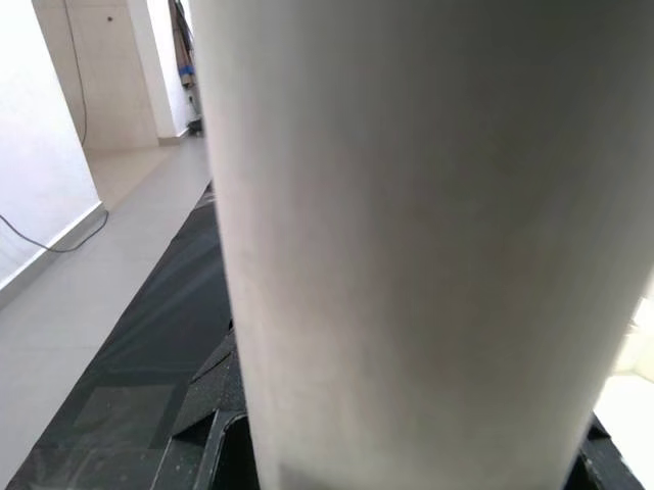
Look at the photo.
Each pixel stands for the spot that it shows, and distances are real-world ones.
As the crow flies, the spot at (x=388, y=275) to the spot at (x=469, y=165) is 1.3 centimeters.
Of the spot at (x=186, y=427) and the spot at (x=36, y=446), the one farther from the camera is the spot at (x=36, y=446).
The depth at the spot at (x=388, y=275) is 4.3 centimeters.
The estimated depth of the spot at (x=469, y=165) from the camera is 4.0 centimeters.
